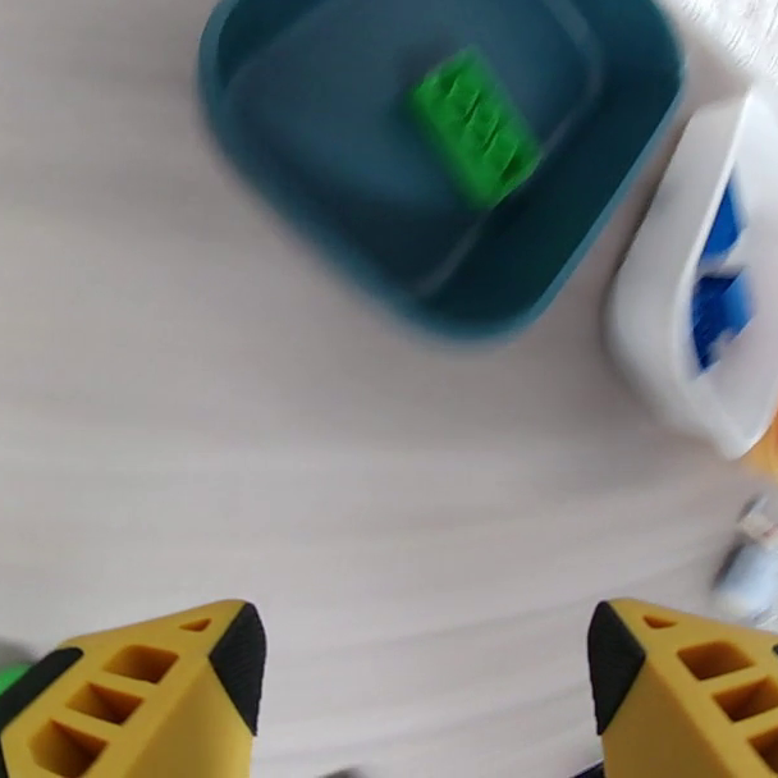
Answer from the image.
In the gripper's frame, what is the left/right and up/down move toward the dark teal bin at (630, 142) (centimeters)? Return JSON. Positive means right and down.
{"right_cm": 10.8, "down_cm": -8.3}

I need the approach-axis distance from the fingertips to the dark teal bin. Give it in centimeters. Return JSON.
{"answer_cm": 19.9}

